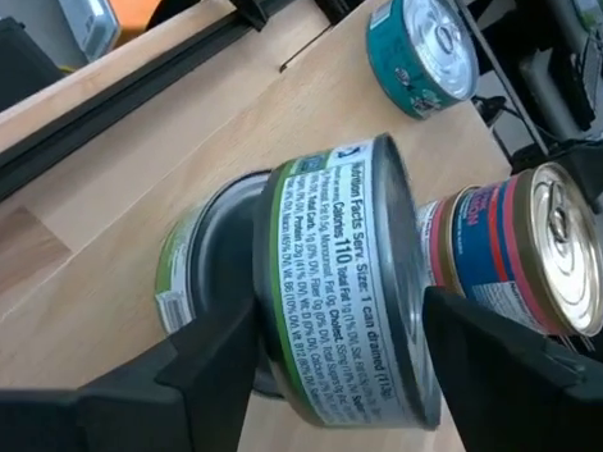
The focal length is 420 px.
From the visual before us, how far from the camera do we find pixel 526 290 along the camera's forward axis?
0.183m

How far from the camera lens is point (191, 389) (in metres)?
0.060

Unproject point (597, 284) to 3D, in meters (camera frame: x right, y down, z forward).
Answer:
(0.157, 0.031, 0.215)

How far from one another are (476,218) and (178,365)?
0.173 meters

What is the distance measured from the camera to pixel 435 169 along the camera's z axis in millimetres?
300

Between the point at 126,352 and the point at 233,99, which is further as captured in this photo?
the point at 233,99

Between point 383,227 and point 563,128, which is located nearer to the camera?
point 383,227

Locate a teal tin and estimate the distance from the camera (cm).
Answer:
(418, 49), 25.5 cm

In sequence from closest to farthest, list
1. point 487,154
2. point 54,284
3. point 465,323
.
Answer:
point 465,323, point 54,284, point 487,154

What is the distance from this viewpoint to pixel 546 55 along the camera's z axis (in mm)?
789

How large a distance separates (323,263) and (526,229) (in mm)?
126

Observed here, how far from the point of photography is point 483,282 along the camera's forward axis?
0.196 metres

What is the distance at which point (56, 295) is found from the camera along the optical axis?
0.134 m

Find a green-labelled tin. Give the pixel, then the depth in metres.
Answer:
(341, 278), 0.094 metres

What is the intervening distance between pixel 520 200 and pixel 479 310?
0.396ft

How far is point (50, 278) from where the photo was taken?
0.438ft

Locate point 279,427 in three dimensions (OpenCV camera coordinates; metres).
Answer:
(-0.009, 0.086, 0.175)

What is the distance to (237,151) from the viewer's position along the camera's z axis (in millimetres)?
193

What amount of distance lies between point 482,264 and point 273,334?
0.434 feet
